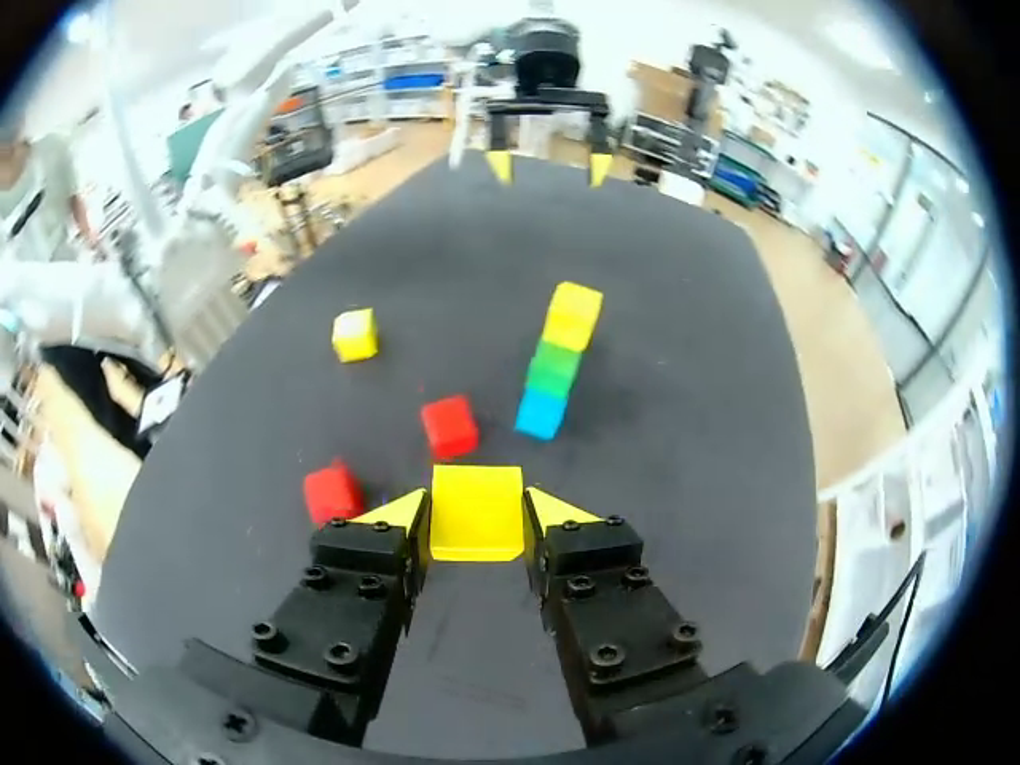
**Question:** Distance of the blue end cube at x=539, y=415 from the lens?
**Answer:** approximately 23.6 centimeters

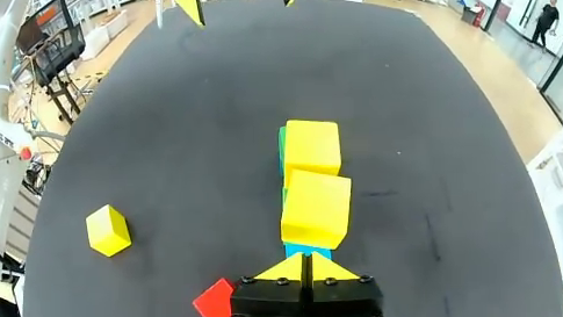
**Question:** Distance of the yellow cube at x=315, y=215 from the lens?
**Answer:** approximately 11.0 centimeters

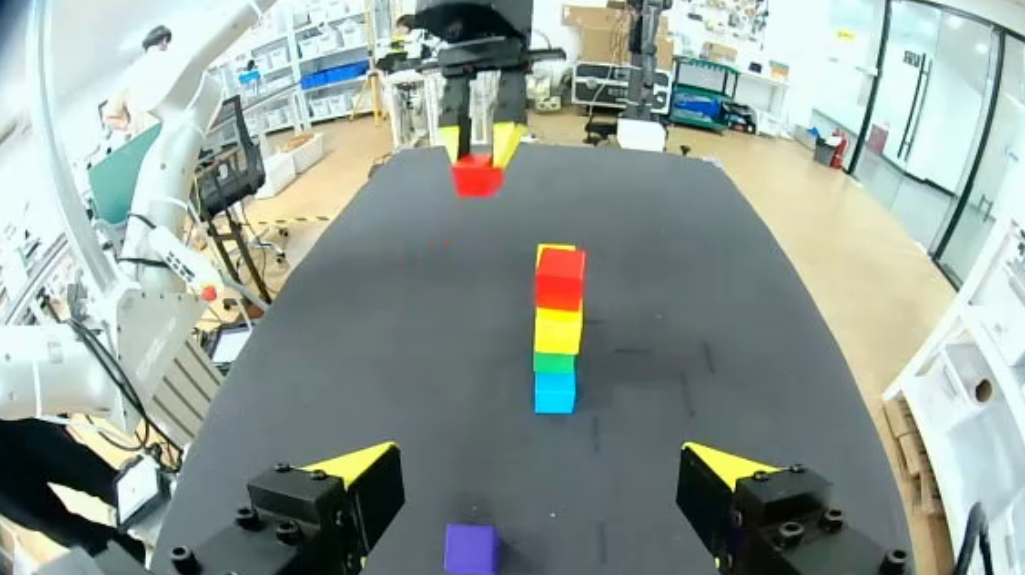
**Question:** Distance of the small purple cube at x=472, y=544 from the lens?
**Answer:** approximately 19.8 centimeters

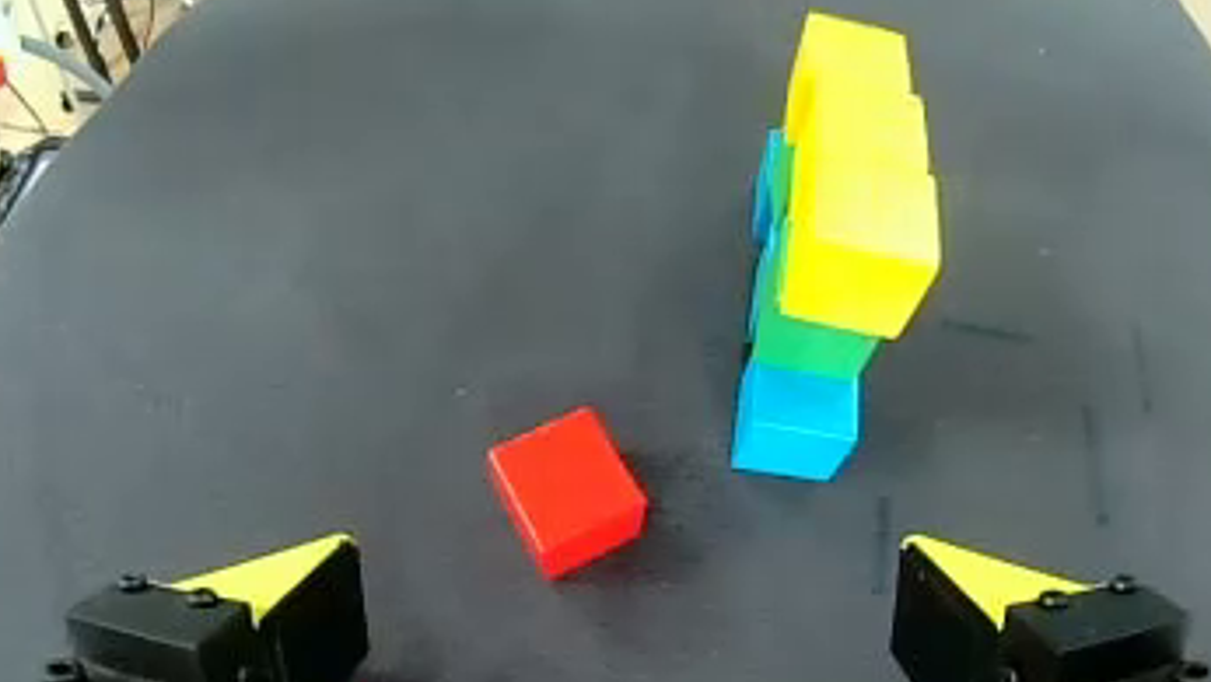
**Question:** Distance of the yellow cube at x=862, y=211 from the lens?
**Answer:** approximately 15.9 centimeters

